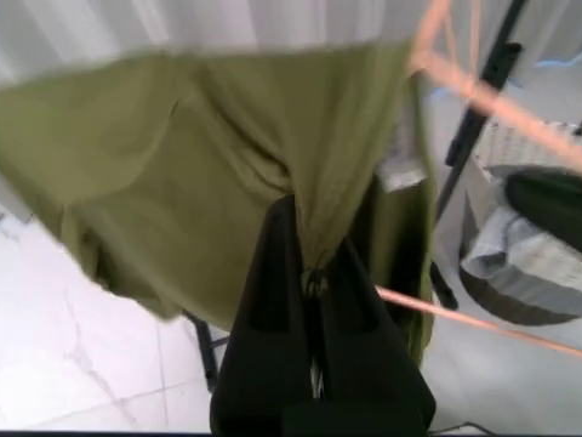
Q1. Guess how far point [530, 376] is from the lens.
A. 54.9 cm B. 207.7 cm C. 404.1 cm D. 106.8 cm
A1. D.

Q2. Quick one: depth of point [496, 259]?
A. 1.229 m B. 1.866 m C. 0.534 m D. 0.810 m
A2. D.

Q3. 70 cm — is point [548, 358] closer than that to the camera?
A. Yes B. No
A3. B.

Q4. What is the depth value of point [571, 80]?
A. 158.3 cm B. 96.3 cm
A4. A.

